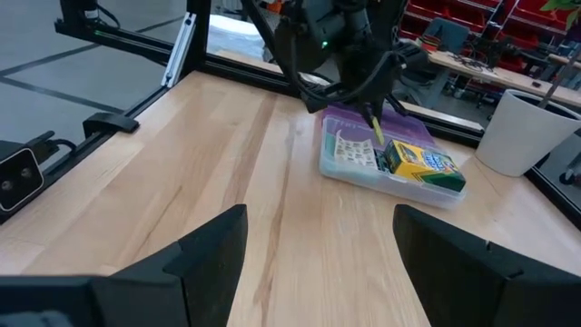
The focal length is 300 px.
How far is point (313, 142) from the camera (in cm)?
48.8
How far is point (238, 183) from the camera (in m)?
0.36
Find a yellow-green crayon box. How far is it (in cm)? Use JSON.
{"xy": [416, 163], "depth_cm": 40.8}
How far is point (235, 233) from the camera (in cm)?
8.9
